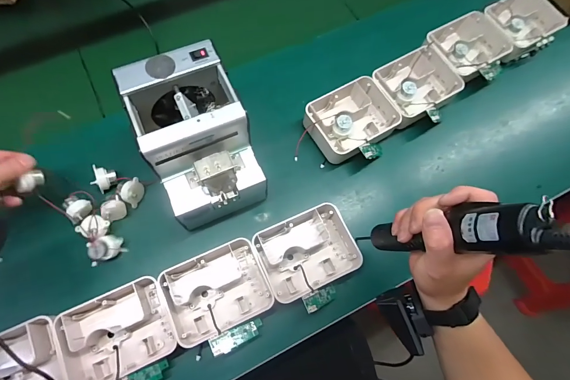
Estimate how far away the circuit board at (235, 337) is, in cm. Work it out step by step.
Opposite edges: (211, 350), (262, 324)
Real span parallel to the image plane ≈ 7.2 cm
Span in the image = √((262 - 211)² + (350 - 324)²) = 57 px
Focal length ≈ 320 px
Distance from the camera = focal length × real span / span in the image = 320 × 7.2 / 57 = 40.4 cm
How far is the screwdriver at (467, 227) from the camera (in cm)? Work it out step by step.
Opposite edges: (366, 238), (553, 222)
Real span parallel to the image plane ≈ 18.2 cm
Span in the image = √((553 - 366)² + (238 - 222)²) = 188 px
Distance from the camera = focal length × real span / span in the image = 320 × 18.2 / 188 = 31.0 cm
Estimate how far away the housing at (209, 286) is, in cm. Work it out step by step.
Opposite edges: (169, 312), (263, 271)
Real span parallel to the image plane ≈ 13.5 cm
Span in the image = √((263 - 169)² + (312 - 271)²) = 103 px
Distance from the camera = focal length × real span / span in the image = 320 × 13.5 / 103 = 41.9 cm
